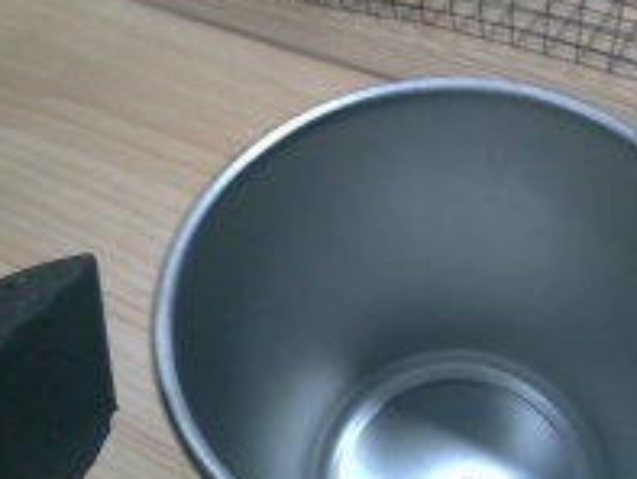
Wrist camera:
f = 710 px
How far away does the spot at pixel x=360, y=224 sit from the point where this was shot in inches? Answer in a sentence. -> The range from the camera to the spot at pixel x=360, y=224 is 5.9 inches.
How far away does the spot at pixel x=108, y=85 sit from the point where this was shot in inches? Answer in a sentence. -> The range from the camera to the spot at pixel x=108, y=85 is 12.5 inches.
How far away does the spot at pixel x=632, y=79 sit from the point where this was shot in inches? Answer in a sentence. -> The range from the camera to the spot at pixel x=632, y=79 is 10.3 inches.
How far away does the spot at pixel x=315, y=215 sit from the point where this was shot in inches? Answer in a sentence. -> The range from the camera to the spot at pixel x=315, y=215 is 5.7 inches.
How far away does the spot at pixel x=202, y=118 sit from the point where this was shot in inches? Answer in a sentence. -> The range from the camera to the spot at pixel x=202, y=118 is 11.5 inches.
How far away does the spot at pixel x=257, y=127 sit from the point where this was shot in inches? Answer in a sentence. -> The range from the camera to the spot at pixel x=257, y=127 is 11.1 inches.
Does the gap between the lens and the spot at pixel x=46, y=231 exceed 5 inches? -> Yes
